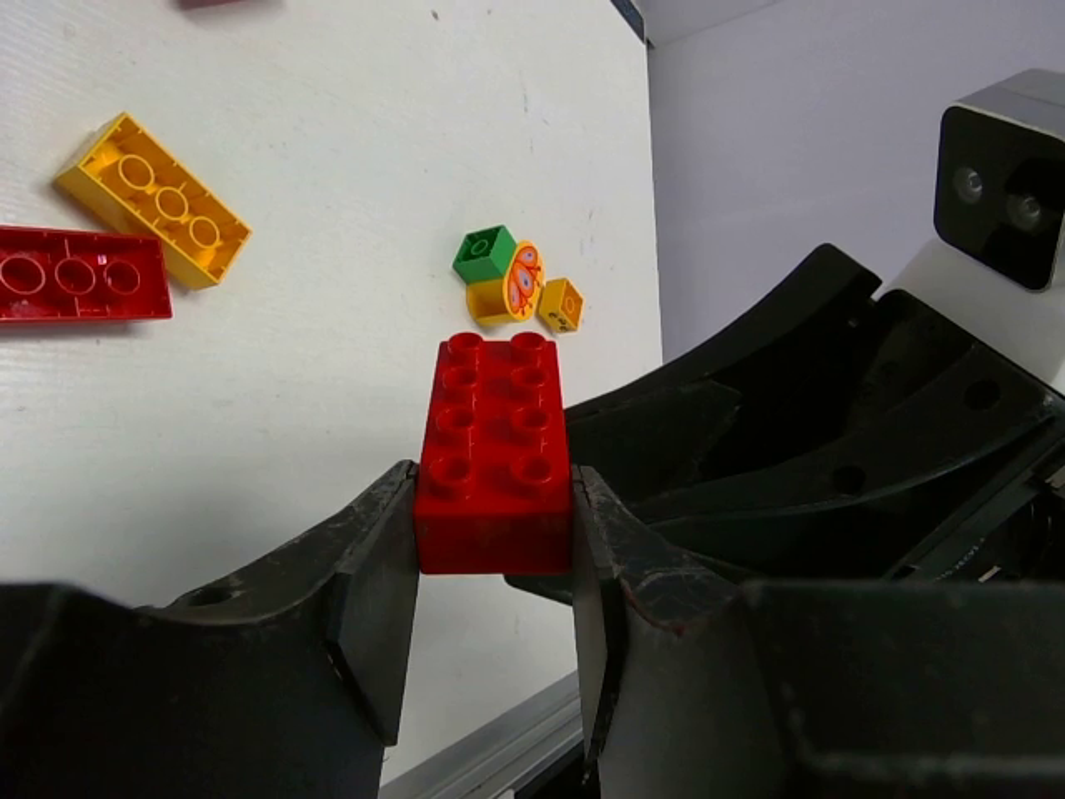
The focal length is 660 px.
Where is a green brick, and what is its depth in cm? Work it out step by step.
Pixel: (486, 253)
Endpoints: (452, 263), (517, 247)
Size in the image = sqrt((517 - 452)**2 + (263 - 247)**2) = 67 px
Physical size ~ 4.5 cm
Distance from the camera = focal length * physical size / size in the image = 660 * 4.5 / 67 = 44.3 cm
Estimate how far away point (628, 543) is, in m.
0.096
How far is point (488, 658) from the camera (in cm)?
44.3
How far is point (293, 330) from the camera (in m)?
0.329
